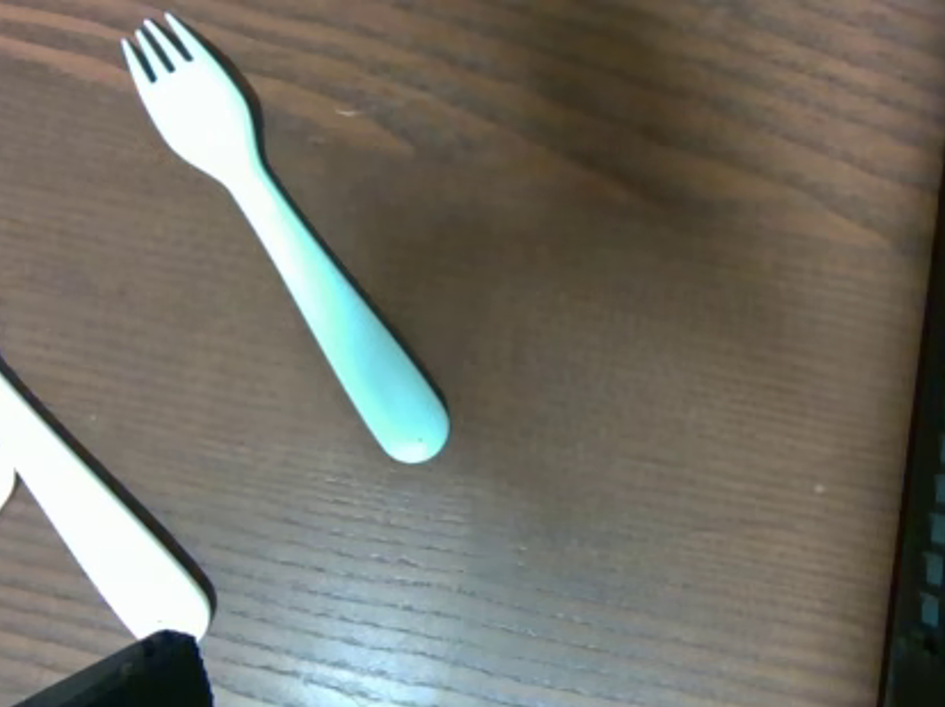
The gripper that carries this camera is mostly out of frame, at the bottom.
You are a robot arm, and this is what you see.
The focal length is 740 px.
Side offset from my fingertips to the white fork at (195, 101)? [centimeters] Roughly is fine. left by 10 centimetres
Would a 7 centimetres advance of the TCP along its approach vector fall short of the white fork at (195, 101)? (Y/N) Y
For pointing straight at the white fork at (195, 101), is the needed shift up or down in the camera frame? up
